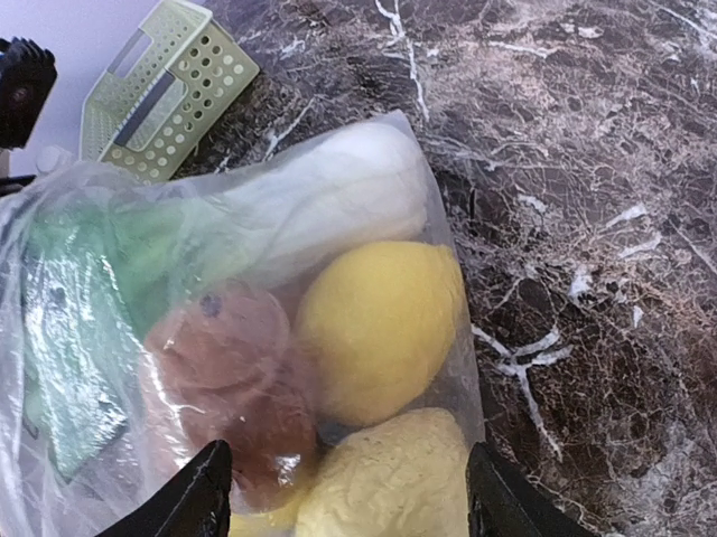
Query: The spot at pixel (188, 99) is how far from the camera?
Result: It's 31.2 cm away.
Query: What depth would a depth sensor at the camera report for the spot at pixel (639, 107)?
Result: Maybe 15.3 cm.
Query: What distance separates the spot at pixel (406, 500) from the camera?
Result: About 10.3 cm from the camera.
Query: Which sits further from the lens, the spot at pixel (290, 119) or the spot at pixel (227, 455)?
Result: My answer is the spot at pixel (290, 119).
Query: What's the depth of the spot at pixel (226, 518) in this frame?
Result: Roughly 8.5 cm from the viewpoint.
Query: How far do you reckon the spot at pixel (290, 119) is from the spot at pixel (188, 99)?
Result: I get 11.2 cm.
Query: What's the depth of the spot at pixel (617, 52) in this frame?
Result: Close to 16.5 cm.
Query: I'd like to know the distance between the spot at pixel (639, 107) and the spot at pixel (226, 518).
Result: roughly 25.3 cm
